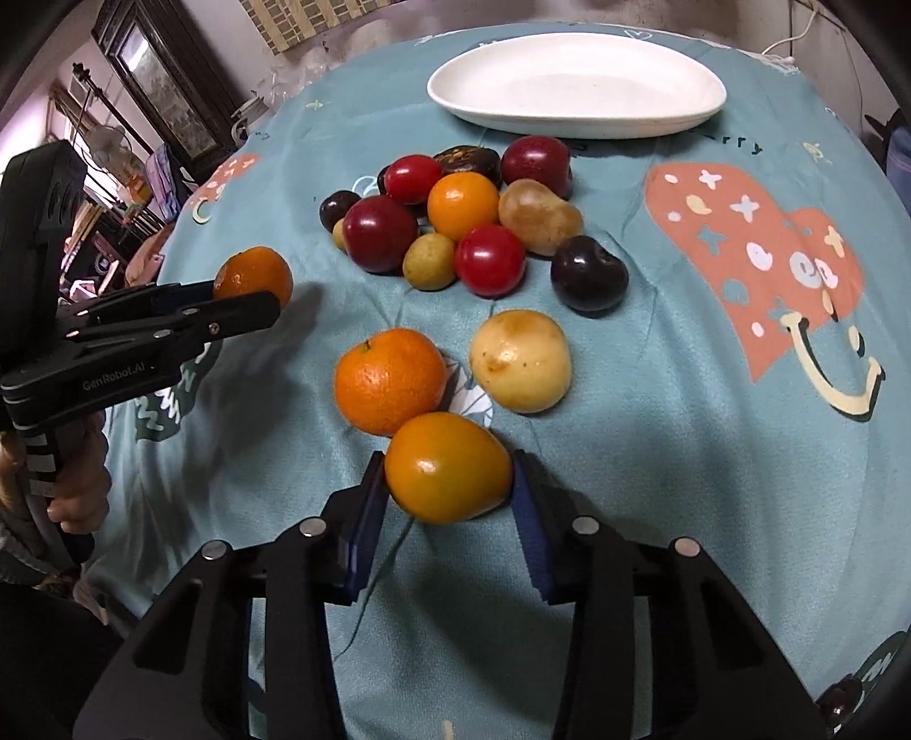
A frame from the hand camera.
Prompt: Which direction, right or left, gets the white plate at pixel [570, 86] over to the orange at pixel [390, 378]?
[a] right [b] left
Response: [b] left

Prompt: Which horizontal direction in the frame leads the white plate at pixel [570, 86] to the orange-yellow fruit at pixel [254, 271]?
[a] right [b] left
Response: [b] left

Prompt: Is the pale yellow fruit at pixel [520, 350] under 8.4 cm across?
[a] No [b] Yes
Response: [b] Yes

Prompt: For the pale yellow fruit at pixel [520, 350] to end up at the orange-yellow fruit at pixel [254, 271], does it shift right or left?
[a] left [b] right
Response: [a] left

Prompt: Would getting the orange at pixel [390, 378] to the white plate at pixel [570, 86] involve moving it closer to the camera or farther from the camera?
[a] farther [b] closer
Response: [a] farther

